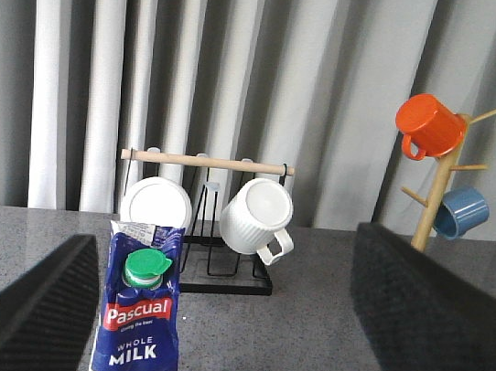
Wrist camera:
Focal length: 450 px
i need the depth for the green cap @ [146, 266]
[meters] ~0.346 m.
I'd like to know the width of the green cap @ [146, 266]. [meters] ~0.034 m.
